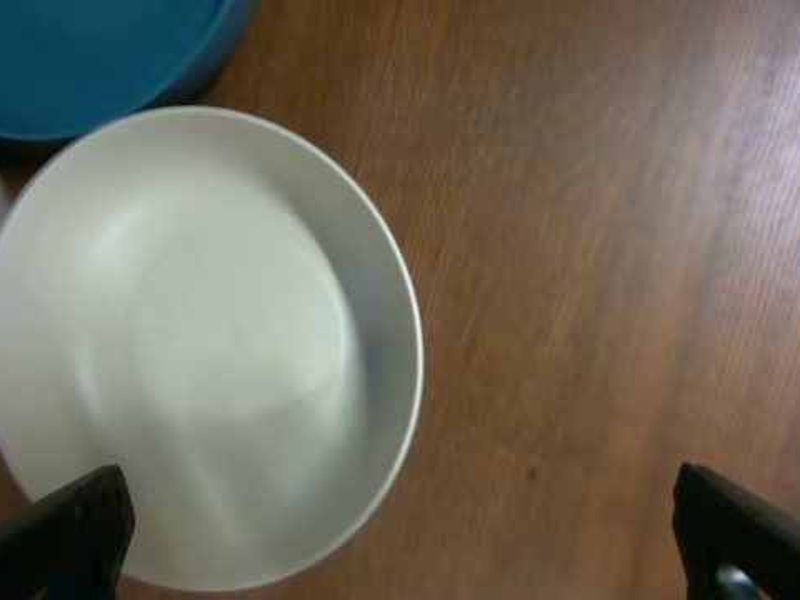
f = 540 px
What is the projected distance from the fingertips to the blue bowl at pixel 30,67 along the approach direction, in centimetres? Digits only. 22.5
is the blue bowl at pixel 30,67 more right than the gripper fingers no
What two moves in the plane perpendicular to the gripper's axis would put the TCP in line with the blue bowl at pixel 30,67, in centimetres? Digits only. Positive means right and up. (-18.5, 6.5)
